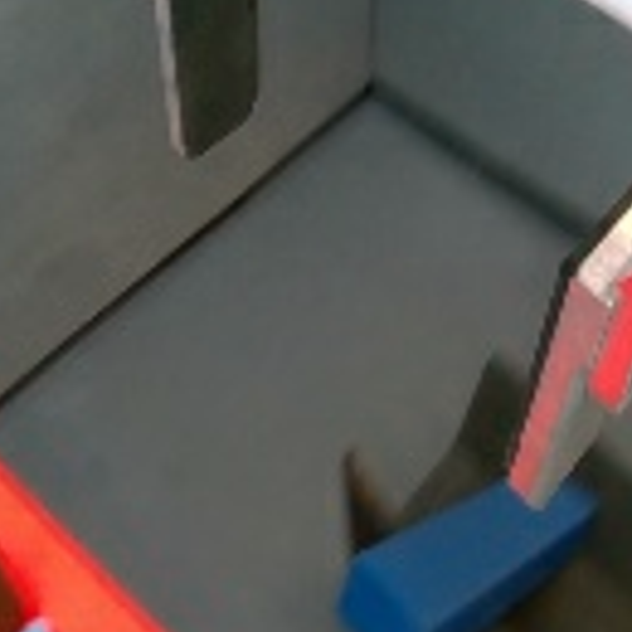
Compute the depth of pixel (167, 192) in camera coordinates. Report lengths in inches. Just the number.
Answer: 19.3
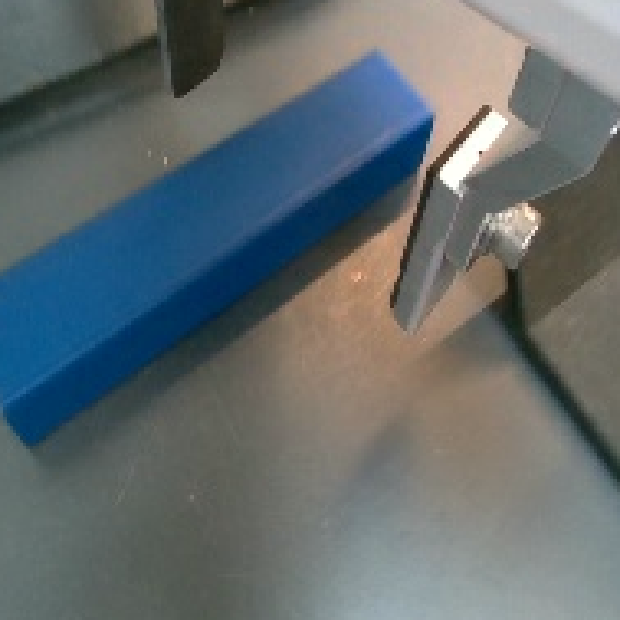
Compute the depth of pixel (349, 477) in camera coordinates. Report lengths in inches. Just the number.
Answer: 5.6
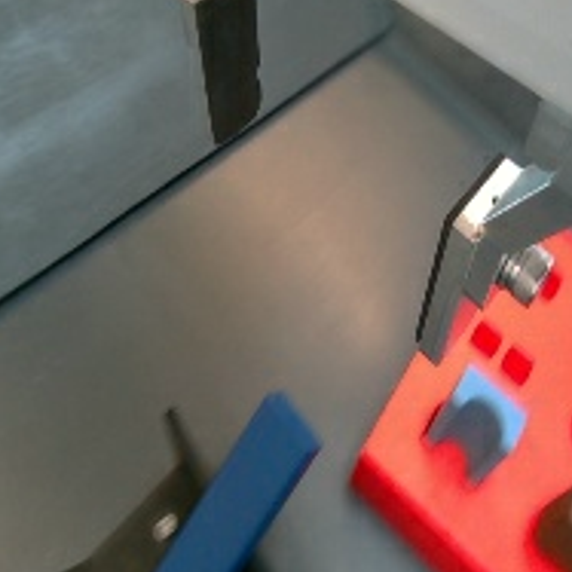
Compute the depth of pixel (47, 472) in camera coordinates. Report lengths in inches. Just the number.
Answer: 12.9
